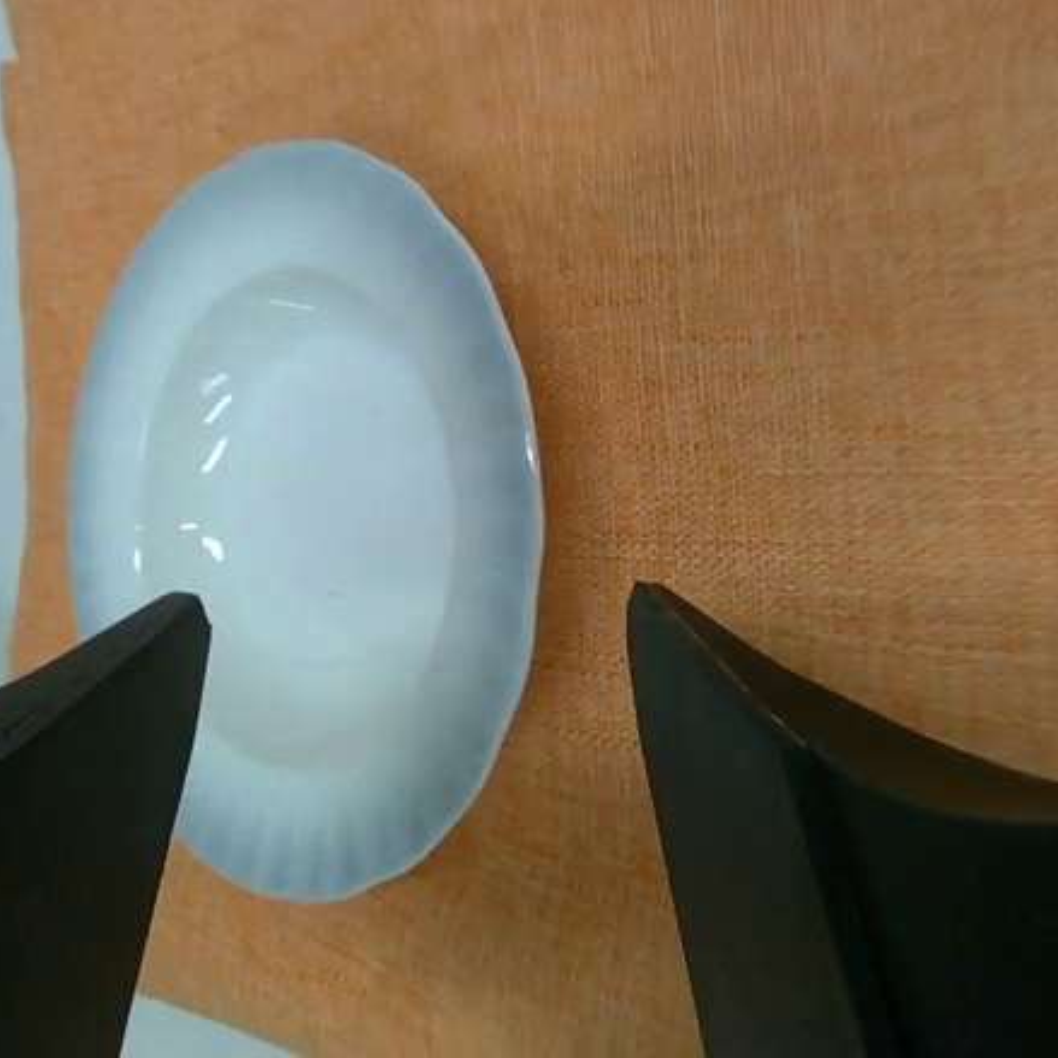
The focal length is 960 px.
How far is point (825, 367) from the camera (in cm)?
17.7
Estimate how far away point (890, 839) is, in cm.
6.0
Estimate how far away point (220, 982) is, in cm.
27.6
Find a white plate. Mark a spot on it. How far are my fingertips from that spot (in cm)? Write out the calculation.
Where the fingertips would meet: pixel (414, 610), depth ≈ 14.9 cm
White plate: pixel (307, 454), depth ≈ 25.7 cm
Forward = object depth − fingertip depth = 25.7 − 14.9 = 10.8 cm
Right of the fingertips ≈ -3.3 cm
Down from the fingertips ≈ -2.8 cm
Straight-line distance = √(forward² + right² + down²) = √(10.8² + (-3.3)² + (-2.8)²) = 11.6 cm
